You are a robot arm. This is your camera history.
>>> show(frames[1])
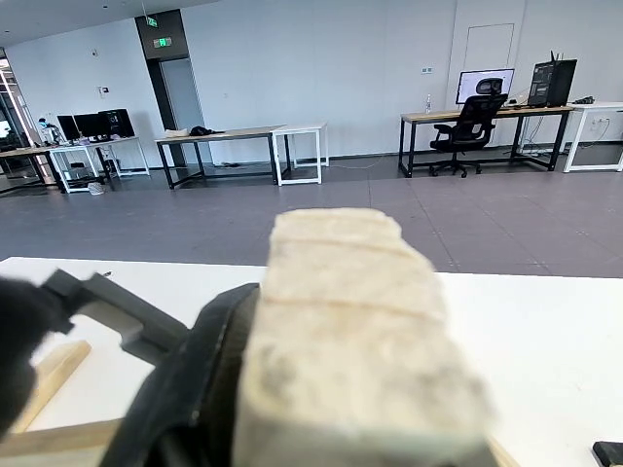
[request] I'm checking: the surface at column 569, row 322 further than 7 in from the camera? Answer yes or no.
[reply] yes
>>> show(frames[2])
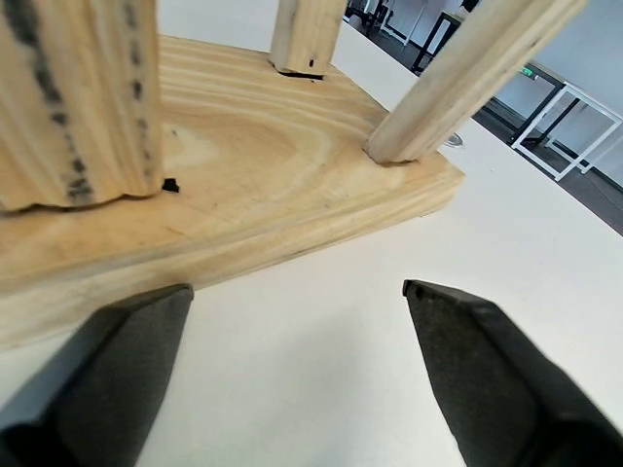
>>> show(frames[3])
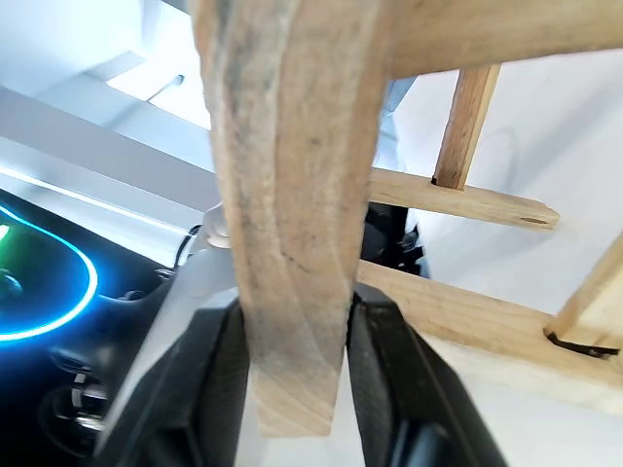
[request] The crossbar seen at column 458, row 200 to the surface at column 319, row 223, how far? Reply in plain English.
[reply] Around 8.9 in.
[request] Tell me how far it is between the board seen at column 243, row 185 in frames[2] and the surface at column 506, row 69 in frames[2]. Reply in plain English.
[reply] Straight line: 4.8 in.
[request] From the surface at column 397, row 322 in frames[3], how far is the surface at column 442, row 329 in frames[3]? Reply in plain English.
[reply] Somewhere around 1.9 in.
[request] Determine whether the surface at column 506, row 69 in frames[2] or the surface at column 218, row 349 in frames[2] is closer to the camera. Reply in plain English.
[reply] That's the surface at column 218, row 349 in frames[2].
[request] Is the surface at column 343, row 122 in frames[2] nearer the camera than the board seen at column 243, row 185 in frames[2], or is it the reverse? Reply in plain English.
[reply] The board seen at column 243, row 185 in frames[2] is nearer.
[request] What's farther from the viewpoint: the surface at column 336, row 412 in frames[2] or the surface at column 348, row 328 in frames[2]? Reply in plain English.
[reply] I think the surface at column 348, row 328 in frames[2].
